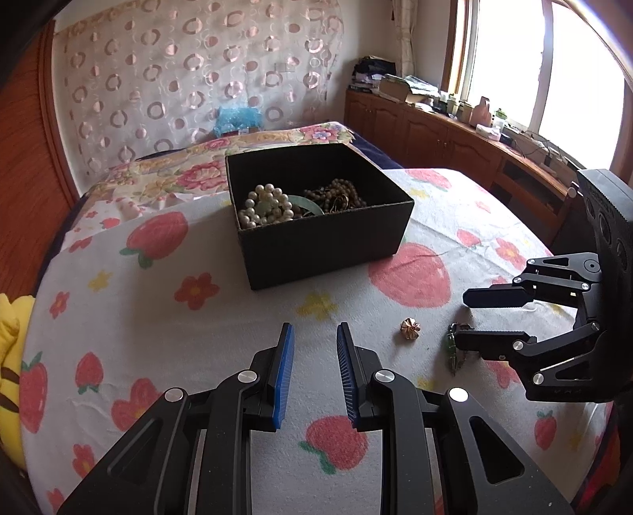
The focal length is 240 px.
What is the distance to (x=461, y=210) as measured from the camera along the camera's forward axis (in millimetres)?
278

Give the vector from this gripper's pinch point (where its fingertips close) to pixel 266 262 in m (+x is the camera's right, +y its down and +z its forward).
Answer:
(-0.031, -0.040, 0.024)

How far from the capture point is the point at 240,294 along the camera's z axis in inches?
6.76

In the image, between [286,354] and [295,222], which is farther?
[295,222]

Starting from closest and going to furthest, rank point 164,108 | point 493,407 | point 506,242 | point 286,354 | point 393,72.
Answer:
point 286,354, point 493,407, point 506,242, point 164,108, point 393,72

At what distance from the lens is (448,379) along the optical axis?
13.3 centimetres

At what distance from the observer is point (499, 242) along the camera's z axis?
0.240 m

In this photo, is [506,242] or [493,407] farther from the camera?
[506,242]

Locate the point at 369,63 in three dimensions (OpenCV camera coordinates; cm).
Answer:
(44.2, -169.7, 144.2)

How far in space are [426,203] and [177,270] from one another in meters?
0.287

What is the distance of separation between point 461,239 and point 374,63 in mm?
2082

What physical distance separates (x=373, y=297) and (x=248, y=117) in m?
1.940

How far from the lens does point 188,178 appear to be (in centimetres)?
85.9

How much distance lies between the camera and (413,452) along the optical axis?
0.044 m

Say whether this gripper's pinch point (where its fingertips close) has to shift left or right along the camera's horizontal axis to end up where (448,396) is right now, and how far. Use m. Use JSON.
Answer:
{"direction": "right", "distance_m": 0.044}

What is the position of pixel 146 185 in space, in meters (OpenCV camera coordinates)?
(-0.741, -0.366, 0.826)

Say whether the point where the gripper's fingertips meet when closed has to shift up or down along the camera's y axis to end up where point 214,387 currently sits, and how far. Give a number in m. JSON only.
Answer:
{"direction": "down", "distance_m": 0.036}

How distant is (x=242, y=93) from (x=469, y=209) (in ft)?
6.356

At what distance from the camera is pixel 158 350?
13.5 cm

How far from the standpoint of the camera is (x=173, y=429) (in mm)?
49

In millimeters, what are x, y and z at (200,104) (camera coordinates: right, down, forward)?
(-880, -1257, 1390)

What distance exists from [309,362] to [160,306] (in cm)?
12.0

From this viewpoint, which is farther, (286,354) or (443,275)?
(443,275)

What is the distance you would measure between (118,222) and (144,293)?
72.2cm

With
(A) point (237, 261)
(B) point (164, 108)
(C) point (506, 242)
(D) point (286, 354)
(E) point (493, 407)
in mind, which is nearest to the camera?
(D) point (286, 354)

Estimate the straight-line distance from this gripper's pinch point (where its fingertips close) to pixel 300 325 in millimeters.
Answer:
30

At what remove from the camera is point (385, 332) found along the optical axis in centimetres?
15.8
